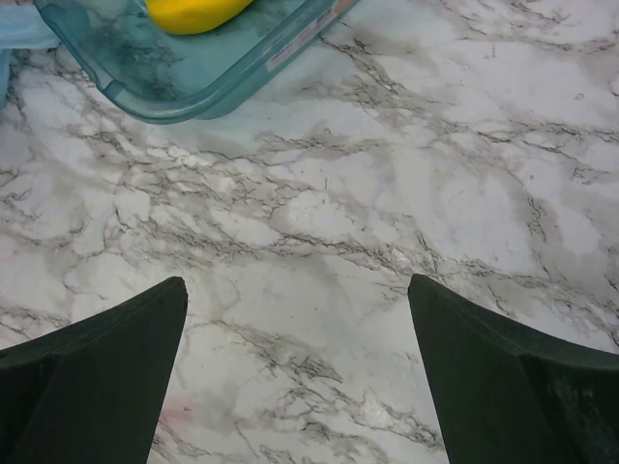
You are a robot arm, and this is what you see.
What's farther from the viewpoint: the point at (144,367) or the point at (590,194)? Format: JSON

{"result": "point at (590,194)"}

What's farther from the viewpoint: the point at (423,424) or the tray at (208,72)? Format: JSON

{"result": "tray at (208,72)"}

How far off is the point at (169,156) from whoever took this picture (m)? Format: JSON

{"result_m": 0.393}

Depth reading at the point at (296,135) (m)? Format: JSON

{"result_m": 0.375}

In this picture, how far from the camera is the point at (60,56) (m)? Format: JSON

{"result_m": 0.422}

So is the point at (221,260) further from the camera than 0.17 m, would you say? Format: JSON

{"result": true}

